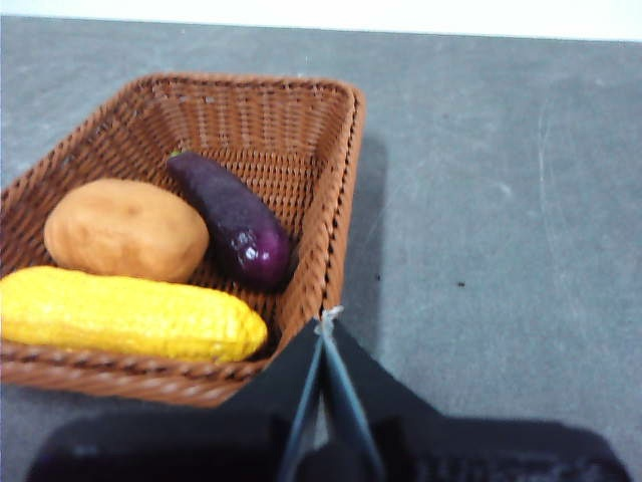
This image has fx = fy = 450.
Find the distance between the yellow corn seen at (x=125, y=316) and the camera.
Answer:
20.3 centimeters.
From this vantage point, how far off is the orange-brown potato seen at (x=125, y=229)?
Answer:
22.3 centimeters.
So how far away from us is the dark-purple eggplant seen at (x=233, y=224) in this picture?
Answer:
25.2 centimeters.
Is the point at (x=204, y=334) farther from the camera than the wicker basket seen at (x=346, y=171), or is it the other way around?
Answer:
The wicker basket seen at (x=346, y=171).
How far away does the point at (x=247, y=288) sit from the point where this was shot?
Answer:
26.6 centimeters.
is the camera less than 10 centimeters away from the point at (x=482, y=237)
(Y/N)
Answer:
N.
